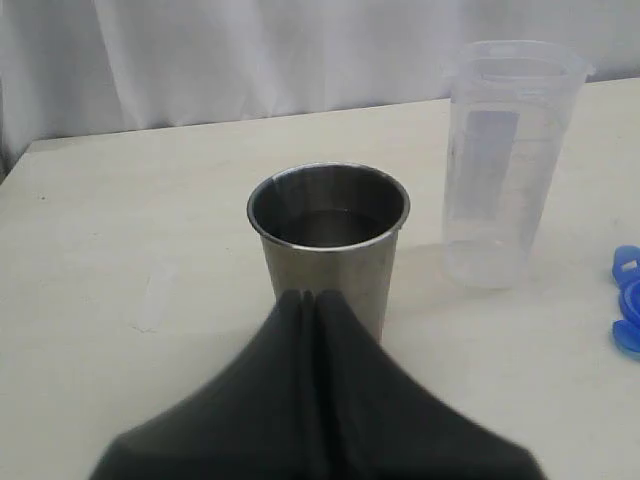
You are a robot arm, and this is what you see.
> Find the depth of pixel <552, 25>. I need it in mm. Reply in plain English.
Pixel <552, 25> is at a depth of 643 millimeters.
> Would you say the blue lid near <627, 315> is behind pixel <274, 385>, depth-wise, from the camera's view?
Yes
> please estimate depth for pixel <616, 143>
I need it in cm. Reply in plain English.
From the lens, pixel <616, 143> is about 53.2 centimeters away.
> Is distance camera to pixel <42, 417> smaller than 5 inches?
No
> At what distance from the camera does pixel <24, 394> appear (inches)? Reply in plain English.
Pixel <24, 394> is at a depth of 12.9 inches.
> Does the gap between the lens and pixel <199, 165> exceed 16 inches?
Yes
